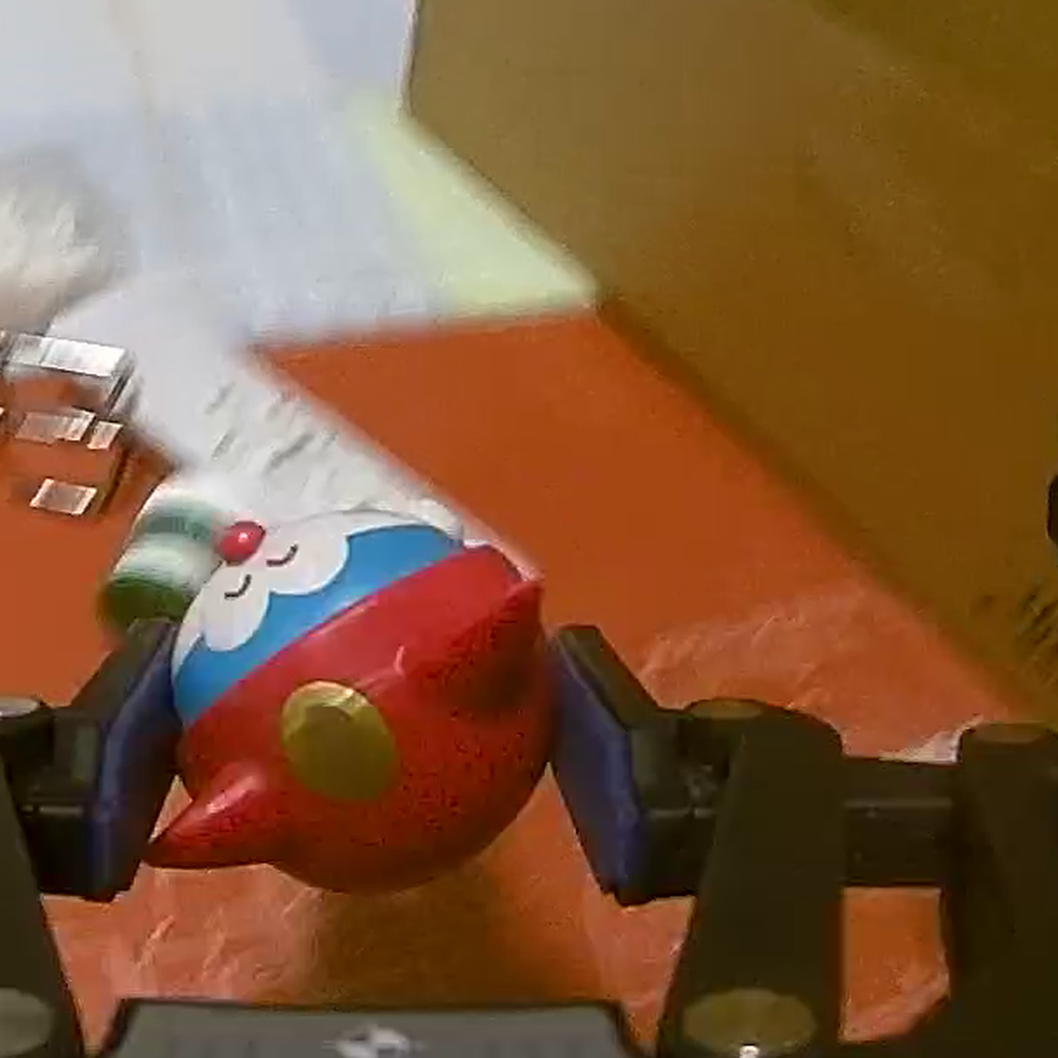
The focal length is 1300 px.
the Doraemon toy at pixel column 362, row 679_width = 1.6 inches.
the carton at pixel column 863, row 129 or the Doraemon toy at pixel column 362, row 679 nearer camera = The Doraemon toy.
